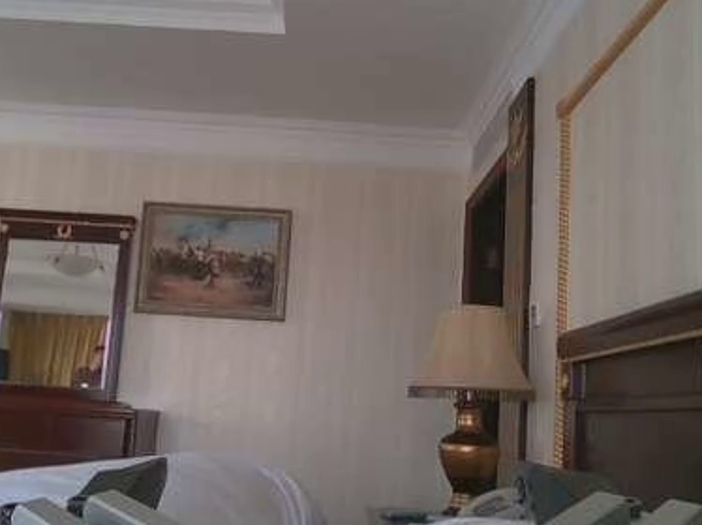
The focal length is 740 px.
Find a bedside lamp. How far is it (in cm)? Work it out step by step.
Location: (472, 366)
Opposite edges: (445, 313), (496, 474)
Span in the image = √((496 - 445)² + (474 - 313)²) = 169 px
Physical span ≈ 57.2 cm
Depth = focal length × physical span / span in the image = 740 × 57.2 / 169 = 250.5 cm
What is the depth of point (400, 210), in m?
3.97
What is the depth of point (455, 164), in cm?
400.6
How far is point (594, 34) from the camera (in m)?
2.21
